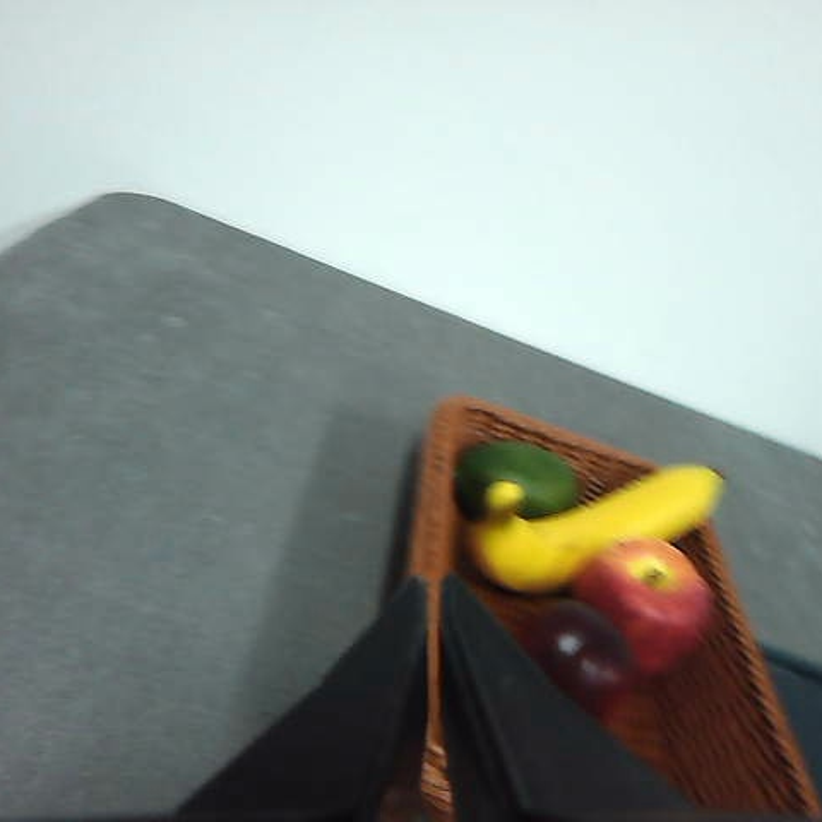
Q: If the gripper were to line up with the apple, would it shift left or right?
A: Right.
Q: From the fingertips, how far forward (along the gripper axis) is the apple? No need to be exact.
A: 235 millimeters.
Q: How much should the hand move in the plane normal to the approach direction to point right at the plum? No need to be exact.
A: Right by 61 millimeters, then down by 154 millimeters.
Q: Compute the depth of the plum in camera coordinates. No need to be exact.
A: 351 millimeters.
